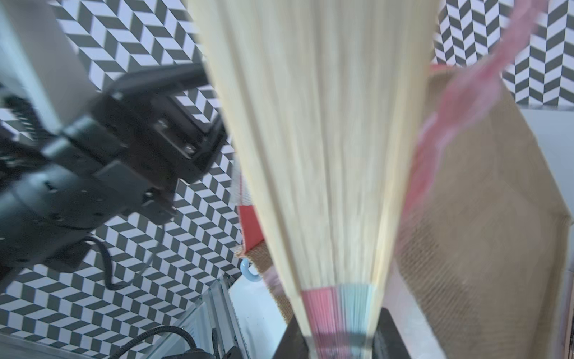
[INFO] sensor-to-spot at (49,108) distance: 14 centimetres.
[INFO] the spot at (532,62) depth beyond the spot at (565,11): 7 centimetres.
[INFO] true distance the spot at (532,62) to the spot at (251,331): 69 centimetres.
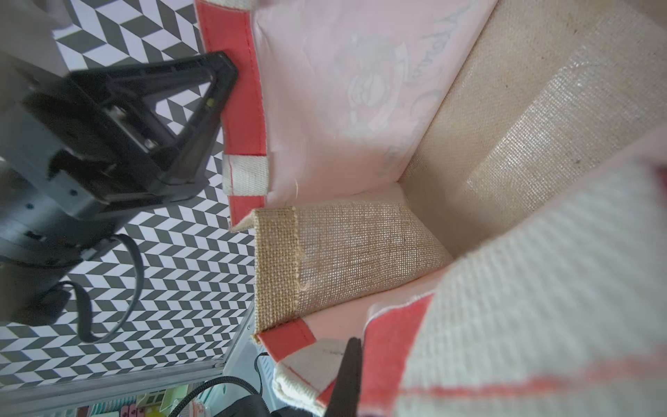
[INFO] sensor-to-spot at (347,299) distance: 20 centimetres.
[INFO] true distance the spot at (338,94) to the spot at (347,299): 16 centimetres.
